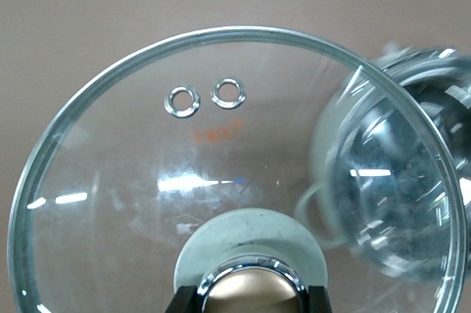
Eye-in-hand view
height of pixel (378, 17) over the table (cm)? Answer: 0.0cm.
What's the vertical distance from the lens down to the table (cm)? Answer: 49.6cm.
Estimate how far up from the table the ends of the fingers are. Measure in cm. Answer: 34.7cm.
